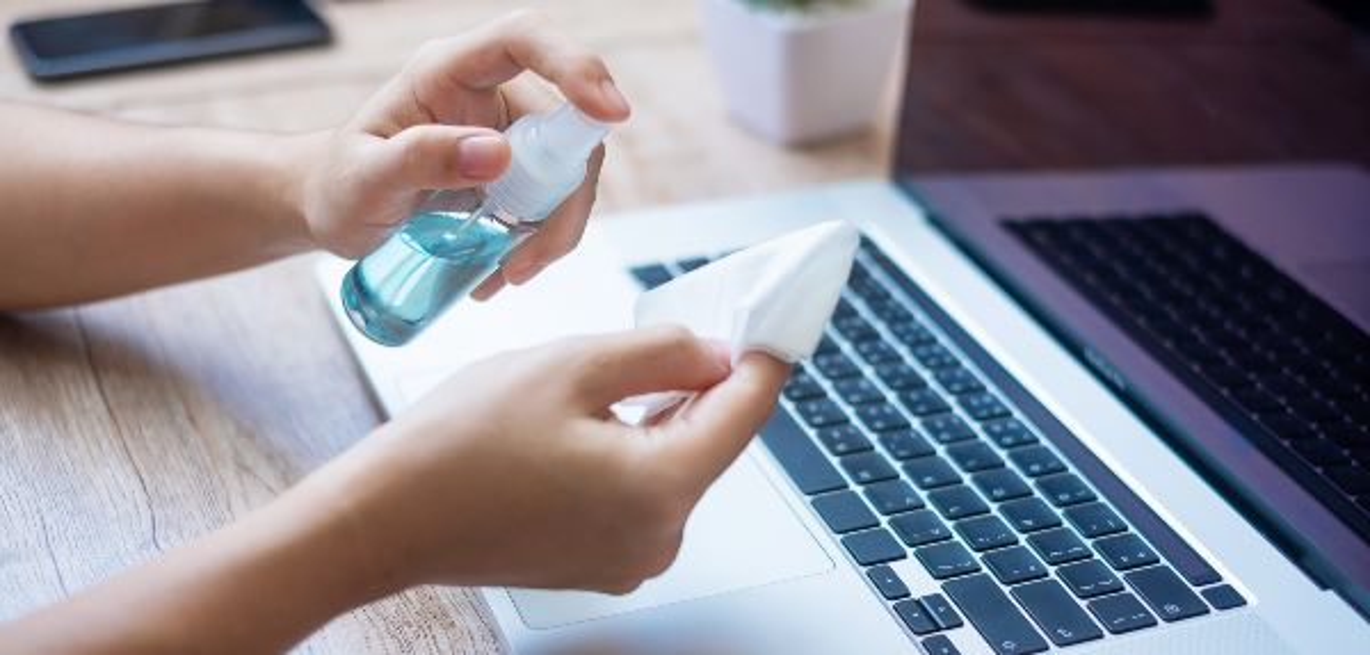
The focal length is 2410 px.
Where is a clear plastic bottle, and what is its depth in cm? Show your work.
Pixel: (469, 229)
Opposite edges: (357, 327), (597, 122)
Size in pixels = √((597 - 357)² + (327 - 122)²) = 316 px
True size ≈ 11.0 cm
Distance = focal length · true size / size in pixels = 2410 · 11.0 / 316 = 83.9 cm
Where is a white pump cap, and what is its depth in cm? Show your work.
Pixel: (544, 160)
Opposite edges: (505, 211), (583, 115)
Size in pixels = √((583 - 505)² + (211 - 115)²) = 124 px
True size ≈ 4.1 cm
Distance = focal length · true size / size in pixels = 2410 · 4.1 / 124 = 79.7 cm
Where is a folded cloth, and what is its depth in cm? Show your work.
Pixel: (759, 297)
Opposite edges: (629, 402), (855, 256)
Size in pixels = √((855 - 629)² + (402 - 256)²) = 269 px
True size ≈ 8.4 cm
Distance = focal length · true size / size in pixels = 2410 · 8.4 / 269 = 75.3 cm
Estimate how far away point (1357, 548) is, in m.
0.83
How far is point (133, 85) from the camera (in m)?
1.17
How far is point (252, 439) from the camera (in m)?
0.90
